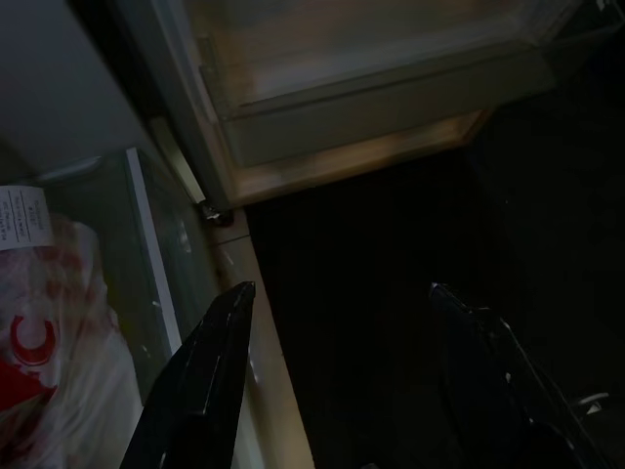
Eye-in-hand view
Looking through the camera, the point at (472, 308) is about 9.1cm away.
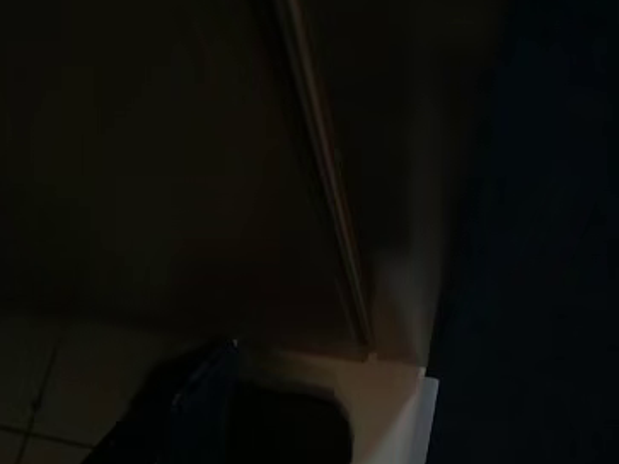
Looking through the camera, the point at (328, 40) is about 17.4cm away.
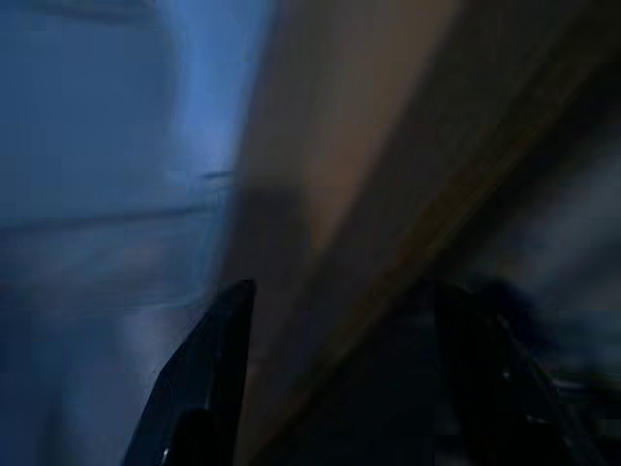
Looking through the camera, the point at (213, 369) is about 7.3cm away.
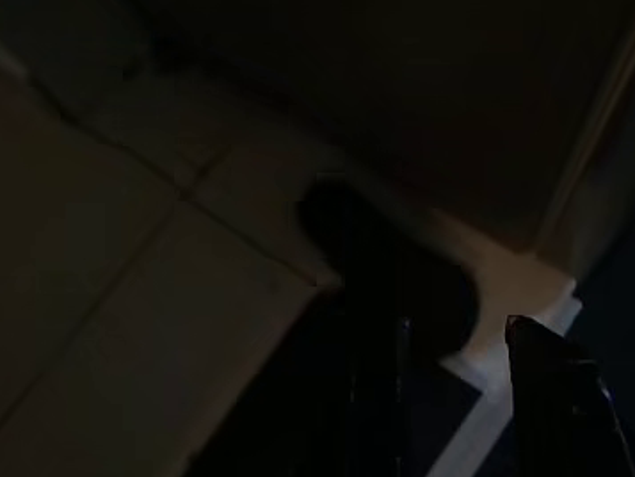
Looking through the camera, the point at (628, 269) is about 53.5cm away.
